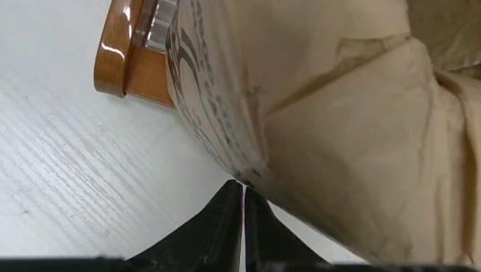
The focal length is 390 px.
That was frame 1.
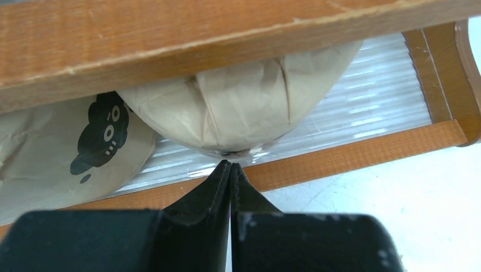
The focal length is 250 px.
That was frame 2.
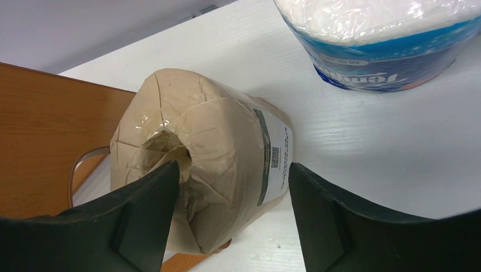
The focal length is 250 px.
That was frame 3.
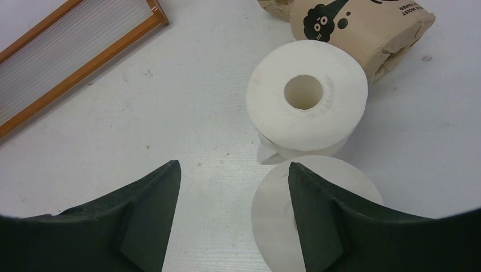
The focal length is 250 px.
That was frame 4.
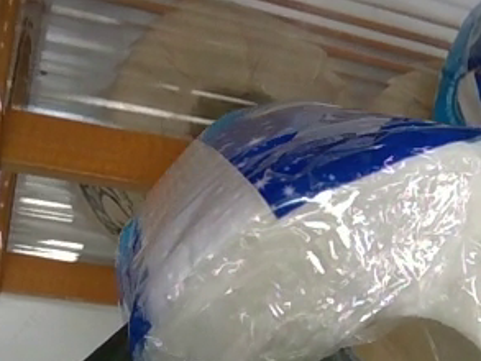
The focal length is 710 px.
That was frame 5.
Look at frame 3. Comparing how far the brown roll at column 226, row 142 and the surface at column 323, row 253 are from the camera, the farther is the brown roll at column 226, row 142.
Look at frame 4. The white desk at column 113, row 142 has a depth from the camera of 15.8 inches.
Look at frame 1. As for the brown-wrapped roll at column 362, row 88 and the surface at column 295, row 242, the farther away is the surface at column 295, row 242.
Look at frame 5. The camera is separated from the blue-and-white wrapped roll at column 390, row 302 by 4.9 inches.
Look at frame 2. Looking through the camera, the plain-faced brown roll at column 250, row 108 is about 3.1 inches away.
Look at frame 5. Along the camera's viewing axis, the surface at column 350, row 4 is 18.0 inches out.
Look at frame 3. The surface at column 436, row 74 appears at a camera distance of 6.3 inches.
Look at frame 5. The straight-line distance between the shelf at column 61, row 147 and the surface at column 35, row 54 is 6.4 inches.
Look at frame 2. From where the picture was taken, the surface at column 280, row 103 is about 3.1 inches away.
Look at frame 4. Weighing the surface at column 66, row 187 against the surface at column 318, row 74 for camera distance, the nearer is the surface at column 318, row 74.
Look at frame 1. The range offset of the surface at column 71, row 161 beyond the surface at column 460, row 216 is 5.0 inches.
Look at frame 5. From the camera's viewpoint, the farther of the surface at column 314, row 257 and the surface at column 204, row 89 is the surface at column 204, row 89.
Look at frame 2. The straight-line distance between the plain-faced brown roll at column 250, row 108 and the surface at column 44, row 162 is 2.9 inches.
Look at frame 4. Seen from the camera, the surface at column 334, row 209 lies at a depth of 3.1 inches.
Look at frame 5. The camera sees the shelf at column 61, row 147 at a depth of 9.9 inches.
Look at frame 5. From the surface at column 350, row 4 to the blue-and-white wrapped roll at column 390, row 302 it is 14.2 inches.
